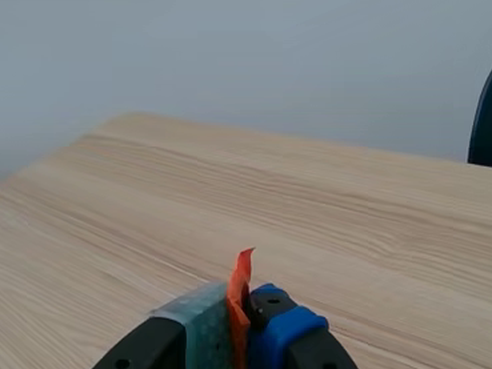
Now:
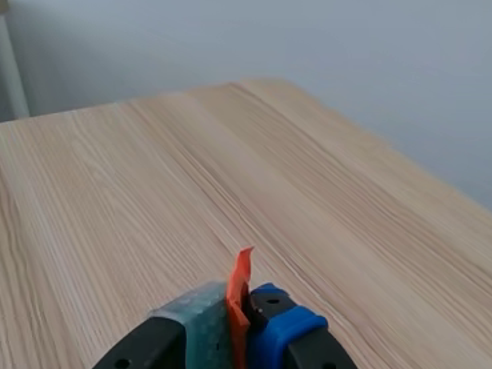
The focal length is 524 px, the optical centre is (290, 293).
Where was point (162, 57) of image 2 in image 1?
[18, 142]
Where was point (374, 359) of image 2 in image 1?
hidden
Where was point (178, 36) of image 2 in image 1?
[24, 116]
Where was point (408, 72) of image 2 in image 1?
[247, 60]
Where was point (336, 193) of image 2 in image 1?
[205, 188]
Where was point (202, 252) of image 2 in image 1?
[93, 291]
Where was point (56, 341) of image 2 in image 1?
out of view
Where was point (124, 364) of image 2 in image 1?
on the gripper
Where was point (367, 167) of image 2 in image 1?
[227, 154]
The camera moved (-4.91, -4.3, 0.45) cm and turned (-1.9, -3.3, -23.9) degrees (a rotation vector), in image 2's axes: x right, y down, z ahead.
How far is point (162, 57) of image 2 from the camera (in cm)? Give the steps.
Match in image 1: (18, 142)
Lens distortion: small
Without the rotation = (18, 142) rotated by (1.9, 3.3, 23.9) degrees = (137, 37)
Shift in x = 137 - 162 = -25 px
Pixels from centre = 137 - 290 = -153 px
Depth = (focal length * move right - pixels from centre * move ahead) / shift = (524 * (-4.91) - (-153) * 0.45) / (-25) = (-2572.84 - (-68.85)) / (-25) = -2503.99 / (-25) = 100.2 cm
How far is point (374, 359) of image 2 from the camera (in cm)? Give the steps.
Match in image 1: hidden, so can't triangulate
Estimated depth ≈ 36.5 cm
